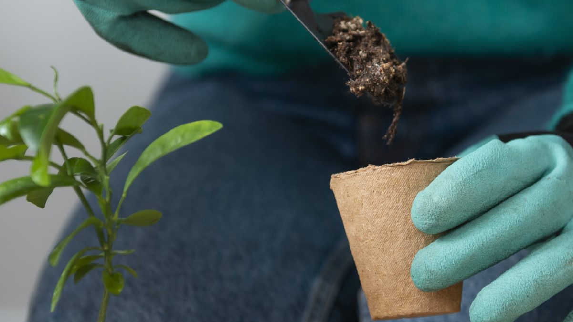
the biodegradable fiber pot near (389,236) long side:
7.3 cm.
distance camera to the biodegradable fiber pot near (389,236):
61.7 cm.
